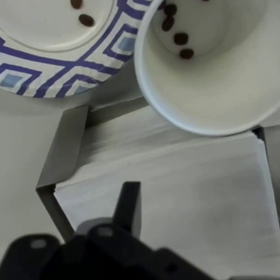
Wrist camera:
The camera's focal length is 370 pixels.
[request] Looking at this photo, what's the depth of the surface at (53, 30)? Answer in a sentence.
[reply] The estimated depth of the surface at (53, 30) from the camera is 29.0 cm.
[request] Say whether the paper towels at (197, 197) is located less than 30 cm from the camera that shot this. Answer yes or no.
[reply] yes
[request] What's the additional depth of the surface at (26, 55) compared with the surface at (185, 175)? Answer in a sentence.
[reply] From the viewpoint, the surface at (26, 55) is farther than the surface at (185, 175) by approximately 7.1 cm.
